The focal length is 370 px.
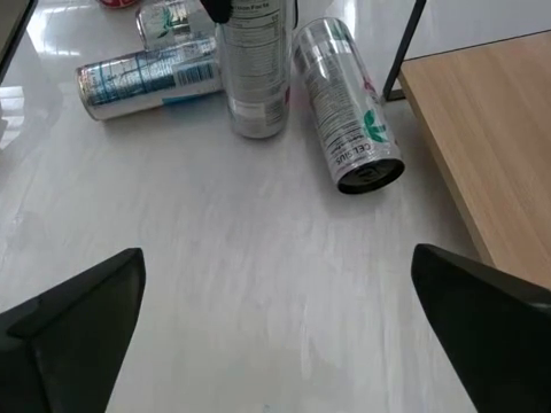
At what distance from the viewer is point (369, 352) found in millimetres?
283

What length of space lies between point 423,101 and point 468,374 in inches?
10.74

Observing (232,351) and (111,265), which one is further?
(232,351)

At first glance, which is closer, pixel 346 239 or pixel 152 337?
pixel 152 337

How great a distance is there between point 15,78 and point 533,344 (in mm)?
501

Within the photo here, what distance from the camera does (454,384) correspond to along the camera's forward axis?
27.5cm

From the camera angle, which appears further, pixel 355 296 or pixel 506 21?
pixel 506 21

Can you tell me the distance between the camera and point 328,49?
0.326 meters

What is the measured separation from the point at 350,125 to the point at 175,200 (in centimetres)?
16.5

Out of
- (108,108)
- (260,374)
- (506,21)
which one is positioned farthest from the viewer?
(506,21)

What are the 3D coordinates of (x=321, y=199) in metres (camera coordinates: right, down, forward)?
(0.040, -0.007, 0.334)

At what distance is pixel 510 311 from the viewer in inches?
3.00

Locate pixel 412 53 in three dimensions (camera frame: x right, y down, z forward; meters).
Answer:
(0.142, -0.160, 0.399)

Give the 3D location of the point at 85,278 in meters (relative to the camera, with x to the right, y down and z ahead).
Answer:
(-0.042, 0.016, 0.078)

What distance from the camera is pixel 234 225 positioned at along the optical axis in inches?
12.75

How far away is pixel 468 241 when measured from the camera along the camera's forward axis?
0.317 meters

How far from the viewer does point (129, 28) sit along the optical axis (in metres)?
0.422

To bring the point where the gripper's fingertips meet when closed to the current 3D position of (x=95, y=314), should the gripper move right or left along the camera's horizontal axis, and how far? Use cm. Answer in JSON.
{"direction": "left", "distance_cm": 3.8}

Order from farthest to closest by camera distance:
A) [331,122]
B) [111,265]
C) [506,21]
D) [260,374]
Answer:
[506,21] → [331,122] → [260,374] → [111,265]

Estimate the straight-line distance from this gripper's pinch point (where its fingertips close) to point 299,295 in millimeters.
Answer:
198

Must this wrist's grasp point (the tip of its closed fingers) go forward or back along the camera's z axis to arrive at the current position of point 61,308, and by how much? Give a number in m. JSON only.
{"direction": "back", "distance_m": 0.045}

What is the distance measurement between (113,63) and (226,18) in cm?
15.5

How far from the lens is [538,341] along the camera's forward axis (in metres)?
0.071

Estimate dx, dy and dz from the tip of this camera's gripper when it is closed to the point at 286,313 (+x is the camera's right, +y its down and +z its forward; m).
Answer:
(0.007, 0.066, 0.185)

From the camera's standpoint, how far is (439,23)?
1.364 ft

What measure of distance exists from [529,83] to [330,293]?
0.239m

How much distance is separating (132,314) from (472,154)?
0.286 meters
